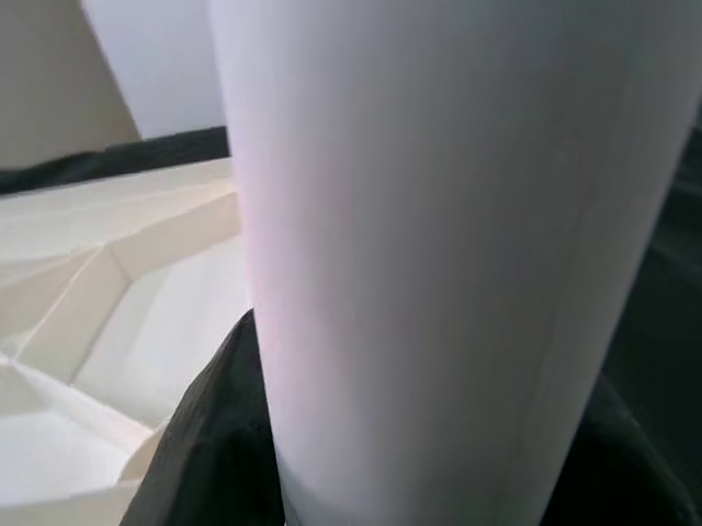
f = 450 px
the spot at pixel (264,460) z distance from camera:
6.1 centimeters
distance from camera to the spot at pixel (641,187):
4.7 centimeters
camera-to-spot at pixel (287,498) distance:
6.2 centimeters
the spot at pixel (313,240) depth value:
5.0 centimeters
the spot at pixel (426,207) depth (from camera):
4.5 centimeters
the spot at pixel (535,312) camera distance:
5.0 centimeters
